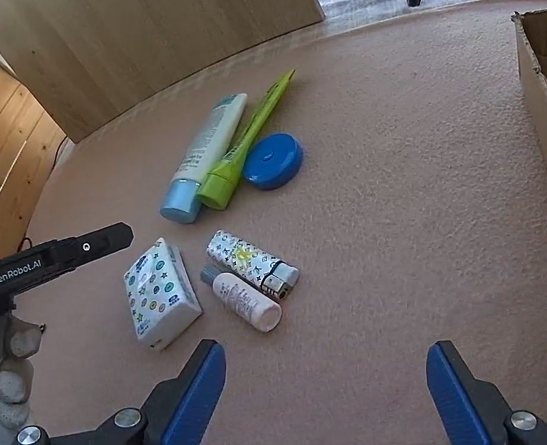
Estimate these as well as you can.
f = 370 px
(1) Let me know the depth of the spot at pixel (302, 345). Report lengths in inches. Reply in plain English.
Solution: The spot at pixel (302, 345) has a depth from the camera of 8.0 inches.
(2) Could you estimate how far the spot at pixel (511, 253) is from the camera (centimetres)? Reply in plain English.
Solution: The distance between the lens and the spot at pixel (511, 253) is 16.3 centimetres.
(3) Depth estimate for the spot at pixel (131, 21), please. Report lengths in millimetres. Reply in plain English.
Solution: The spot at pixel (131, 21) sits 421 millimetres from the camera.
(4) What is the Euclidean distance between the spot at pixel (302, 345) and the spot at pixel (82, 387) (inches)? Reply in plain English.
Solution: The actual distance between the spot at pixel (302, 345) and the spot at pixel (82, 387) is close to 9.6 inches.
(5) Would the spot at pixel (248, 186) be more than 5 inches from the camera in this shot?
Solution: yes
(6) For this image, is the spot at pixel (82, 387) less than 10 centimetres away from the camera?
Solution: no
